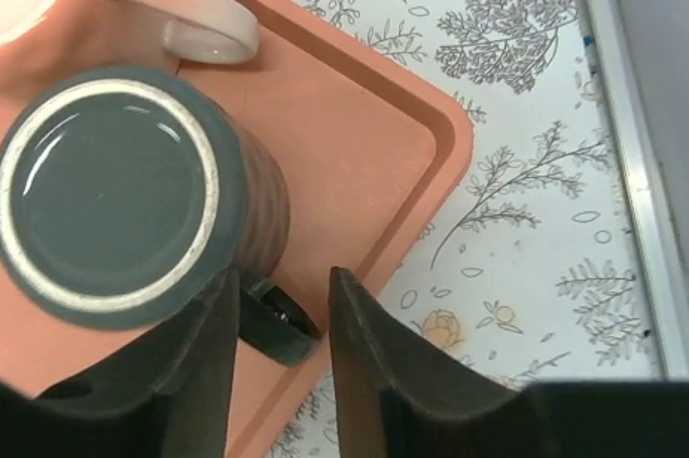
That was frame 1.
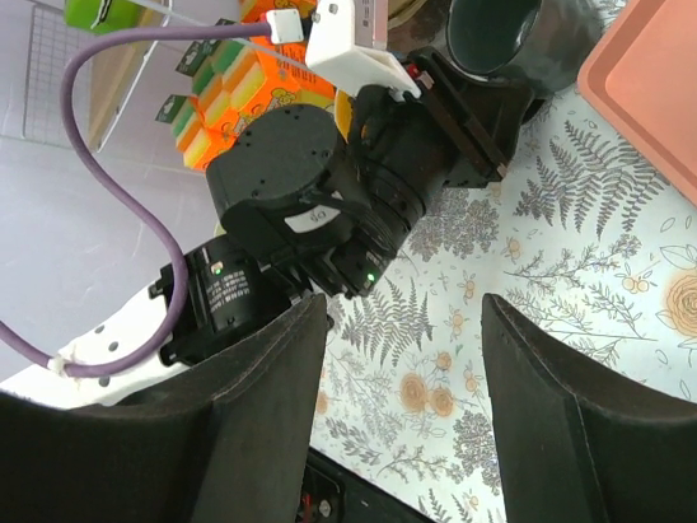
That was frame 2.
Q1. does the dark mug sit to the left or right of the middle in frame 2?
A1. Right.

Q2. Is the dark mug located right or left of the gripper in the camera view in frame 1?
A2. Left.

